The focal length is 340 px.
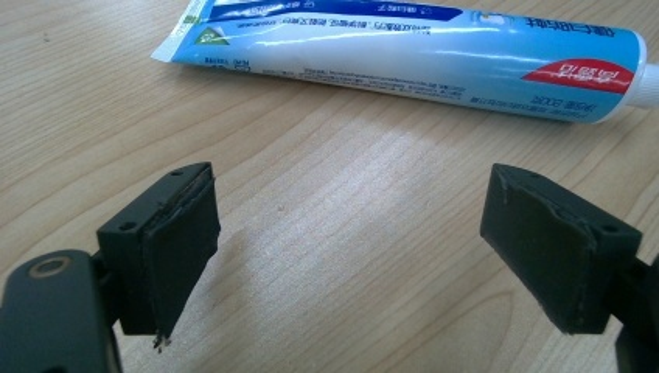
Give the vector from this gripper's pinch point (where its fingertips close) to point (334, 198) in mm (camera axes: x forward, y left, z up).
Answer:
(18, 8, -2)

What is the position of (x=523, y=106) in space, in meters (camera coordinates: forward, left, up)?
(0.139, -0.080, 0.033)

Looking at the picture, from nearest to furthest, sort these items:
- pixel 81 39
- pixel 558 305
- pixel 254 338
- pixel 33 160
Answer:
1. pixel 558 305
2. pixel 254 338
3. pixel 33 160
4. pixel 81 39

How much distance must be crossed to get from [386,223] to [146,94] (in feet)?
0.377

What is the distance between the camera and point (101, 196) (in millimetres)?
123

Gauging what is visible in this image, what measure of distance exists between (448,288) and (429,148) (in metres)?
0.058

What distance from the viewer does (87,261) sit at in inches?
2.56

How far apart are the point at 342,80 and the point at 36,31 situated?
145 millimetres

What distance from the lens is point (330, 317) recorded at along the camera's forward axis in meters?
0.111

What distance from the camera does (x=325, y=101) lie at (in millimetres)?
150

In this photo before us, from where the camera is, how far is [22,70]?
0.146 m

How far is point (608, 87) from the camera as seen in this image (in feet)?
0.413

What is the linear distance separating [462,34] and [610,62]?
54 millimetres

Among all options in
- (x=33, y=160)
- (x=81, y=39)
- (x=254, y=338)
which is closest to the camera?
(x=254, y=338)

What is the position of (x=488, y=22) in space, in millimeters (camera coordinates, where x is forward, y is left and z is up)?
(129, -62, 64)

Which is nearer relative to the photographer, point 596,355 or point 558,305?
point 558,305

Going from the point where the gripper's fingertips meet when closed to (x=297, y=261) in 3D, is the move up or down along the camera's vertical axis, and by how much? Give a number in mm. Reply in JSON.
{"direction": "down", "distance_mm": 24}

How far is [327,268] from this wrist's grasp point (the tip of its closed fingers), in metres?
0.029

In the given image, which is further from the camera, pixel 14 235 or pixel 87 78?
pixel 87 78

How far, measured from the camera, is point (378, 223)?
126mm

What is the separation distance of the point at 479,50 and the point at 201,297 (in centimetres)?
13.4

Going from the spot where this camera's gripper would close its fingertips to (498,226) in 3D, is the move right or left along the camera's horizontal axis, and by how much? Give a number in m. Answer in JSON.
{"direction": "right", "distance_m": 0.036}

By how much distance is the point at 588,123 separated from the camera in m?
0.155

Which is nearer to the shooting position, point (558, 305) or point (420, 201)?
point (558, 305)

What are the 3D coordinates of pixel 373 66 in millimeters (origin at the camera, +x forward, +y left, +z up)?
(135, -18, 48)

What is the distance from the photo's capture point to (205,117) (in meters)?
0.142

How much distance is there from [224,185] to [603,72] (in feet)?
0.486
